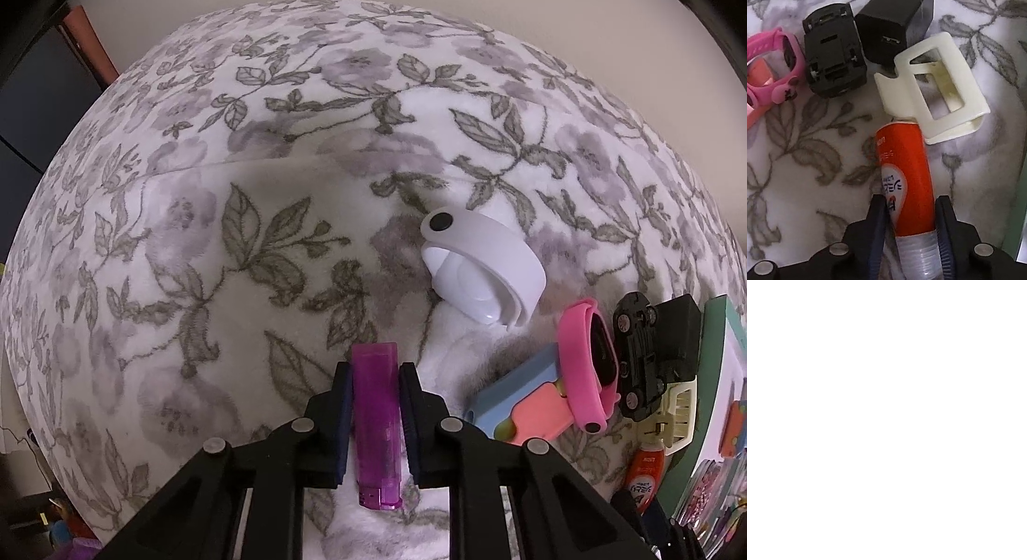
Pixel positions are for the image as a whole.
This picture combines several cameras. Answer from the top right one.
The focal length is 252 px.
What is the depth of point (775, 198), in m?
0.131
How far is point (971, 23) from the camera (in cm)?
16.3
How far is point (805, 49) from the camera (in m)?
0.139
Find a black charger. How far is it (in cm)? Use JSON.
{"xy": [898, 20], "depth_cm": 11.7}
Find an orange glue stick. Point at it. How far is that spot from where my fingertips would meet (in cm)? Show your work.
Where the fingertips would meet: at (909, 205), depth ≈ 12.9 cm
Orange glue stick: at (903, 162), depth ≈ 11.2 cm
Forward = object depth - fingertip depth = 11.2 - 12.9 = -1.7 cm
Right of the fingertips ≈ -0.3 cm
Down from the fingertips ≈ -2.5 cm
Total distance = √(forward² + right² + down²) = √((-1.7)² + (-0.3)² + (-2.5)²) = 3.0 cm
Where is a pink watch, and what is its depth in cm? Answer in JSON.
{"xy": [766, 69], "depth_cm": 13.8}
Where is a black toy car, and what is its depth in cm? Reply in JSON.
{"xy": [832, 54], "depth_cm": 13.0}
